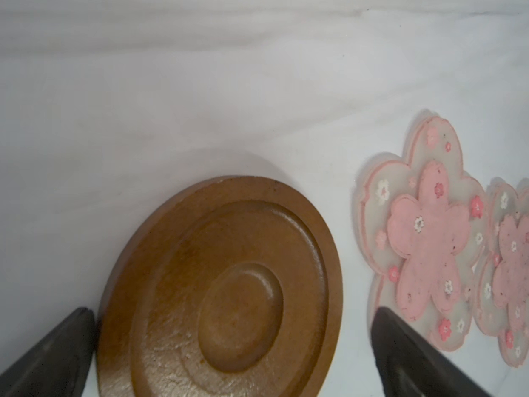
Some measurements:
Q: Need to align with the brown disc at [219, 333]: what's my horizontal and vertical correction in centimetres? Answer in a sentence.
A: You'd go 0.5 centimeters left and 1.9 centimeters down.
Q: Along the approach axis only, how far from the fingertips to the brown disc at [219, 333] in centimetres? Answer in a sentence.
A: That'd be 1.1 centimeters.
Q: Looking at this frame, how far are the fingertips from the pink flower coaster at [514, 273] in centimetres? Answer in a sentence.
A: I'd put it at 30.9 centimeters.
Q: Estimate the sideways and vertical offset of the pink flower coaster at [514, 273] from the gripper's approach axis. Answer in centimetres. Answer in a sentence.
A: It's 25.8 centimeters right and 11.3 centimeters down in the gripper's frame.
